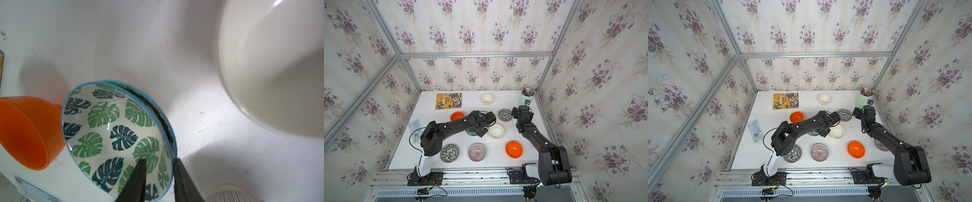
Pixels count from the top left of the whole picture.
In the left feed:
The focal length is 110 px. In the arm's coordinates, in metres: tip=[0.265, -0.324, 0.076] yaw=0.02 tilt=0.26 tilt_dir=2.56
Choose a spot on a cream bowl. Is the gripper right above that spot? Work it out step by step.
Cream bowl: pixel (271, 69)
Where the gripper would land: (170, 123)
Gap right in the image ≈ 0.092 m
Gap up in the image ≈ 0.069 m
Image right, in the arm's axes = (cos(yaw), sin(yaw)) = (cos(0.02), sin(0.02)) = (1.000, 0.020)
Image up, in the arm's axes = (-sin(yaw), cos(yaw)) = (-0.020, 1.000)
Move = gap right · image right + gap up · image up = 0.092 · (1.000, 0.020) + 0.069 · (-0.020, 1.000) = (0.091, 0.071) m
New position = tip + move = (0.265, -0.324) + (0.091, 0.071) = (0.356, -0.253) m
Distance to move = √(0.091² + 0.071²) = 0.115 m
Lined up (within 0.02 m)? 0.115 ≥ 0.02, so no
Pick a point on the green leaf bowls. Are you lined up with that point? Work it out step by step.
Green leaf bowls: pixel (112, 132)
Where the gripper would land: (170, 123)
Gap right in the image ≈ -0.076 m
Gap up in the image ≈ -0.010 m
Image right, in the arm's axes = (cos(yaw), sin(yaw)) = (cos(0.02), sin(0.02)) = (1.000, 0.020)
Image up, in the arm's axes = (-sin(yaw), cos(yaw)) = (-0.020, 1.000)
Move = gap right · image right + gap up · image up = -0.076 · (1.000, 0.020) + (-0.010) · (-0.020, 1.000) = (-0.076, -0.012) m
New position = tip + move = (0.265, -0.324) + (-0.076, -0.012) = (0.189, -0.336) m
Distance to move = √((-0.076)² + (-0.012)²) = 0.077 m
Lined up (within 0.02 m)? 0.077 ≥ 0.02, so no
